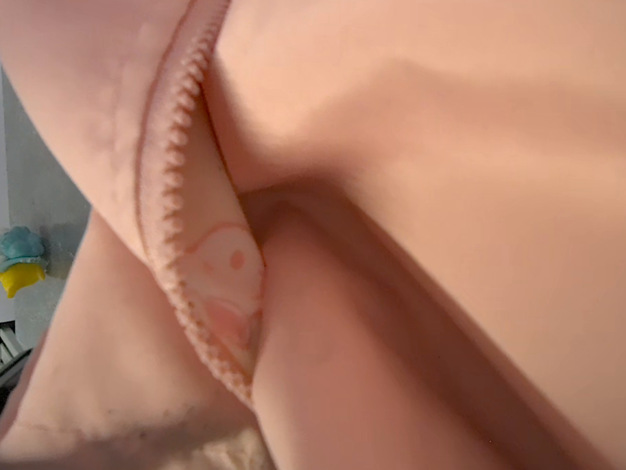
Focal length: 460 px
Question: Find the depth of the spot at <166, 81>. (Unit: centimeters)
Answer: 7.0 centimeters

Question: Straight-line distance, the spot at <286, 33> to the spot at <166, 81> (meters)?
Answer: 0.019 meters

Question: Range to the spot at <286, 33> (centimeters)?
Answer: 6.3 centimeters

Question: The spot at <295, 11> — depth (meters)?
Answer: 0.062 meters

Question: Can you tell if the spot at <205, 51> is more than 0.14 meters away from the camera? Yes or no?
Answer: no

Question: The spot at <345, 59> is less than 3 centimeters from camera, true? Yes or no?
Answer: no

